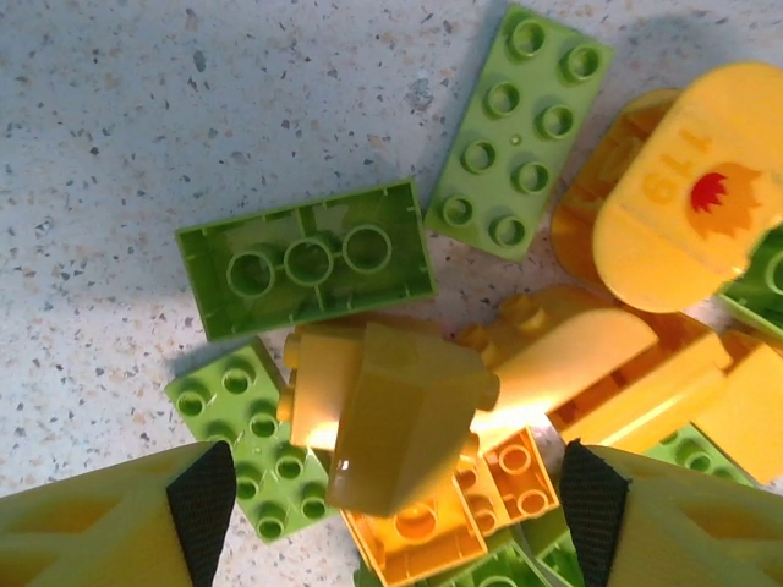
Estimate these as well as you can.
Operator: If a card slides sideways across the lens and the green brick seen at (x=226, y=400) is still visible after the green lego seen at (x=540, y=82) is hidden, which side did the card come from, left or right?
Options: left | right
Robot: right
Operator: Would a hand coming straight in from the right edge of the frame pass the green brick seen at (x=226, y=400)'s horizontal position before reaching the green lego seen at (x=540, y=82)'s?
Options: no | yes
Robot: no
